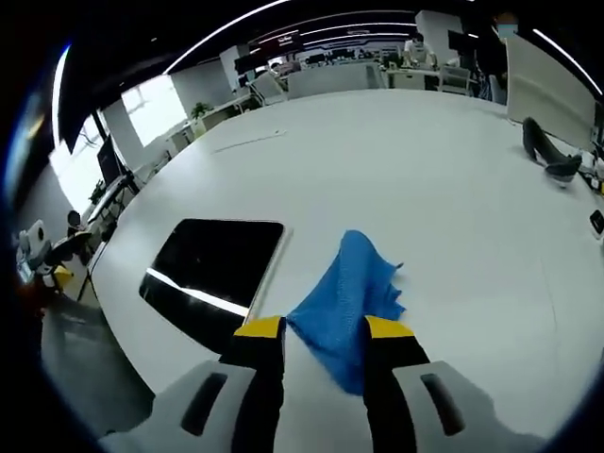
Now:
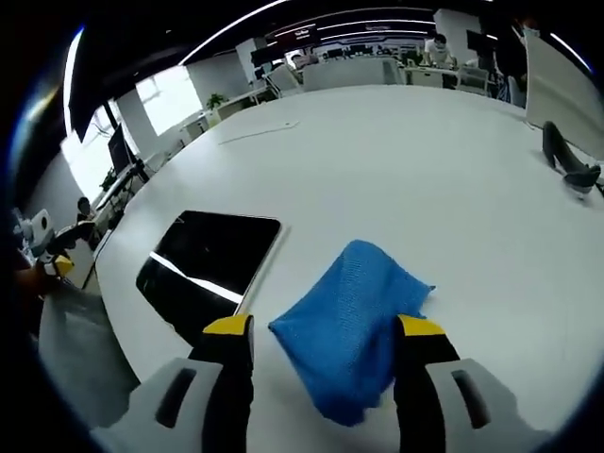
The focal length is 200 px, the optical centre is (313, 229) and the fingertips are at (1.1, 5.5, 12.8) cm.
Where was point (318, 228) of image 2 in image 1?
[318, 228]
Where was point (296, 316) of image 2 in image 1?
[309, 307]
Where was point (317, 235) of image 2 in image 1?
[318, 234]
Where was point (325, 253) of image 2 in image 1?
[327, 250]
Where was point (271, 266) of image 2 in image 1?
[278, 266]
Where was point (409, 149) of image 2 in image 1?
[395, 152]
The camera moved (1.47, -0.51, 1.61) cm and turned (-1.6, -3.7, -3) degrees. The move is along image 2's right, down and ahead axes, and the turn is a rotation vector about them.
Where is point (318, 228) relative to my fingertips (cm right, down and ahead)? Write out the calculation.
Same point in image 1: (318, 228)
Lens distortion: small
Without the rotation = (318, 228) rotated by (1.6, 3.7, 3) degrees = (331, 223)
Shift in x = 331 - 318 = 13 px
Pixels from centre = 331 - 313 = 18 px
Depth = (focal length * move right - pixels from centre * move ahead) / shift = (200 * 1.47 - 18 * 1.61) / 13 = (294 - 28.98) / 13 = 265.02 / 13 = 20.4 cm
Right of the camera = (x - centre x) * depth / focal length = (318 - 313) * 20.4 / 200 = 0.5 cm
Down from the camera = (y - centre y) * depth / focal length = (228 - 229) * 20.4 / 200 = -0.1 cm
Offset = (right, down, depth) - fingertips = (0.5, -0.1, 20.4) - (1.1, 5.5, 12.8) = (-0.6, -5.6, 7.6) cm
Would closing now pinch that exact spot? no
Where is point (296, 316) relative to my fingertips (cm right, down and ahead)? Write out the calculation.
Same point in image 1: (309, 307)
Lens distortion: small
Without the rotation = (309, 307) rotated by (1.6, 3.7, 3) degrees = (318, 301)
Shift in x = 318 - 296 = 22 px
Pixels from centre = 318 - 313 = 5 px
Depth = (focal length * move right - pixels from centre * move ahead) / shift = (200 * 1.47 - 5 * 1.61) / 22 = (294 - 8.05) / 22 = 285.95 / 22 = 13.0 cm
Right of the camera ~ -1.2 cm
Down from the camera ~ 6.1 cm
Offset = (right, down, depth) - fingertips = (-1.2, 6.1, 13.0) - (1.1, 5.5, 12.8) = (-2.3, 0.6, 0.2) cm
Would closing now pinch that exact spot? maybe
